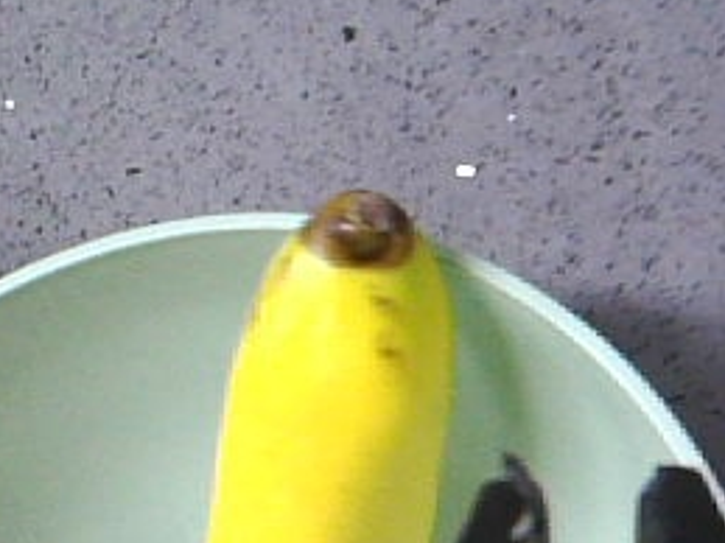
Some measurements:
From where the picture was taken, the surface at (256, 289) is about 26.3 cm away.
Depth comparison of the surface at (57, 370) and the surface at (720, 205): the farther is the surface at (720, 205).
Between the surface at (342, 85) and the surface at (348, 244), the one that lies farther from the camera is the surface at (342, 85).
Relative to the camera, the surface at (376, 384) sits at a depth of 22.8 cm.
From the look of it, the surface at (12, 132) is 41.8 cm from the camera.
